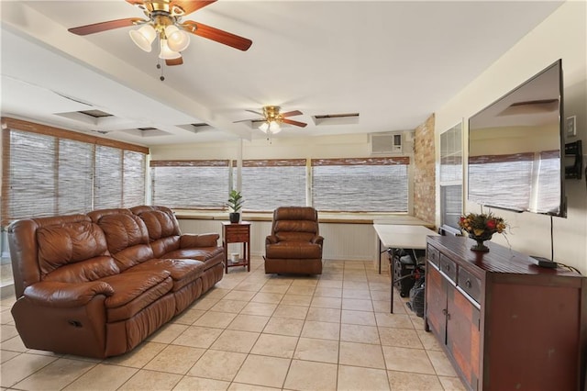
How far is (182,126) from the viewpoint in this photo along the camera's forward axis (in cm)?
480

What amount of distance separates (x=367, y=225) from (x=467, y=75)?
9.96 feet

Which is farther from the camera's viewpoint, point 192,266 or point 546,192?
point 192,266

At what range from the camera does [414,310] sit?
9.86ft

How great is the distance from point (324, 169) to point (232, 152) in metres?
2.06

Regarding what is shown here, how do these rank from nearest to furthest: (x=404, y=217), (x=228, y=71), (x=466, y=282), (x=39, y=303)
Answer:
(x=466, y=282) → (x=39, y=303) → (x=228, y=71) → (x=404, y=217)

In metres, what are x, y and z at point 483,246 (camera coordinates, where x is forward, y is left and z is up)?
(2.05, -1.42, -0.38)

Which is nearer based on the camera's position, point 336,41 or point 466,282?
point 466,282

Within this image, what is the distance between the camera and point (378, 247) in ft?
15.2

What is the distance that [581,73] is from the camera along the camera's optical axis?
5.11 feet

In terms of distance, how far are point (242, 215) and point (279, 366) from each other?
155 inches

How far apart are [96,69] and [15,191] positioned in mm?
3025

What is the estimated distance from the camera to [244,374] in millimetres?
2014

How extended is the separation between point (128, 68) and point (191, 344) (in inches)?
101

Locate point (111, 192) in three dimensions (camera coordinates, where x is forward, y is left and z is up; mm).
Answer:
(5520, 3657, 64)

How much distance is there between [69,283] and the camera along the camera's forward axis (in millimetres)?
2293

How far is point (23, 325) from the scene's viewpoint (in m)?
2.20

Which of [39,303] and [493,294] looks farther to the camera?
[39,303]

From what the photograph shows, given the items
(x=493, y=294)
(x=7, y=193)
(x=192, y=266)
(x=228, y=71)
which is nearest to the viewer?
(x=493, y=294)

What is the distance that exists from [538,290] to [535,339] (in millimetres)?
261

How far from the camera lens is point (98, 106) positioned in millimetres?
3596

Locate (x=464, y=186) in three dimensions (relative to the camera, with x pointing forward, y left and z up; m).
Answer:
(2.94, -1.83, 0.09)

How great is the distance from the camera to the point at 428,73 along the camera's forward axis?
2.66 meters
